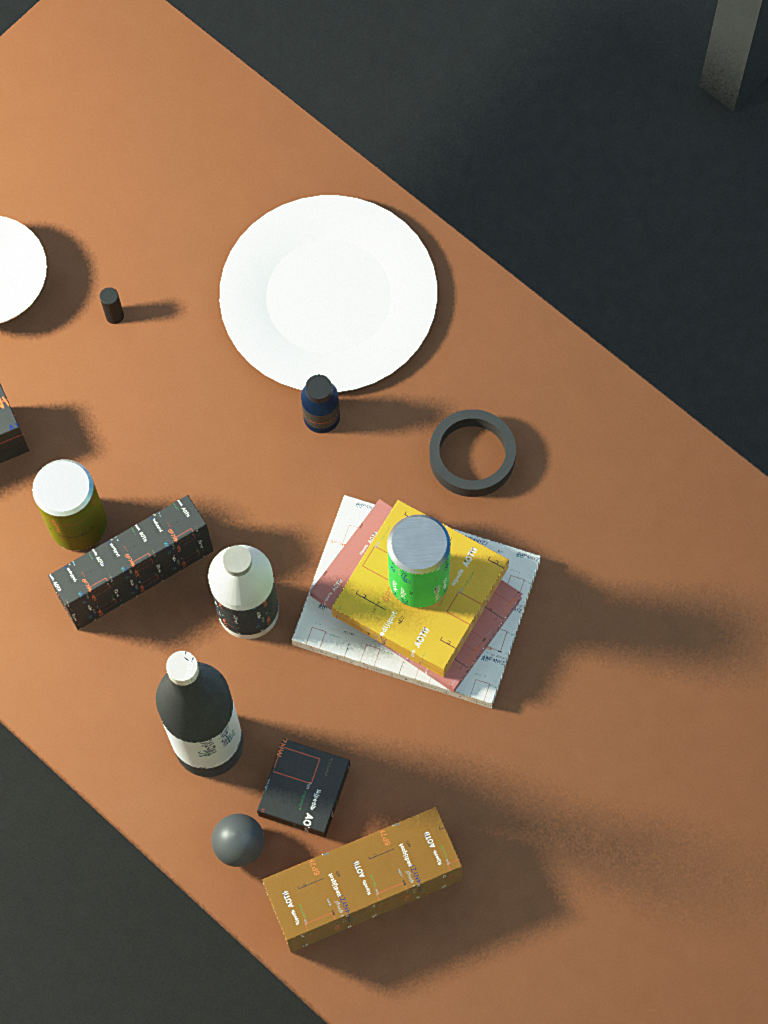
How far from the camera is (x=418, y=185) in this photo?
345.7 cm

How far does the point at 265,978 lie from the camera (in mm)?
3044

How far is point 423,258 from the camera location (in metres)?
2.650

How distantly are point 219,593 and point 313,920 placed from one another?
35.7cm

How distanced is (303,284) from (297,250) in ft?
0.148

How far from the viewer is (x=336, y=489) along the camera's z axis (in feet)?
8.420

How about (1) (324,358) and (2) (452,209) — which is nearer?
(1) (324,358)

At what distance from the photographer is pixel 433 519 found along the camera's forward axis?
92.52 inches

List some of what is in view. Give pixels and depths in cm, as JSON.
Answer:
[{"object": "bottle", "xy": [244, 591], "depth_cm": 238.1}, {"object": "plate", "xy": [328, 292], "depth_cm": 264.8}]

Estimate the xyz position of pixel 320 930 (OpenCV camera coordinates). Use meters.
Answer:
(-0.066, 0.435, 2.340)

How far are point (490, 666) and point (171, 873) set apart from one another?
41.1 centimetres

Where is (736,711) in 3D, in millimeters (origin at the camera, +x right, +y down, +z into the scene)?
(386, 219, 2469)

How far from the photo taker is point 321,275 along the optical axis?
265.5cm

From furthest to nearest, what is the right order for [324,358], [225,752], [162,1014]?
[162,1014] → [324,358] → [225,752]

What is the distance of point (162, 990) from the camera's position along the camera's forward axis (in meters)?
3.041

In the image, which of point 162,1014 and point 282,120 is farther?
point 162,1014

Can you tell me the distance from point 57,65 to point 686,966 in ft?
4.307

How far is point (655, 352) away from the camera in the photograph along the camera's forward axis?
11.007 ft
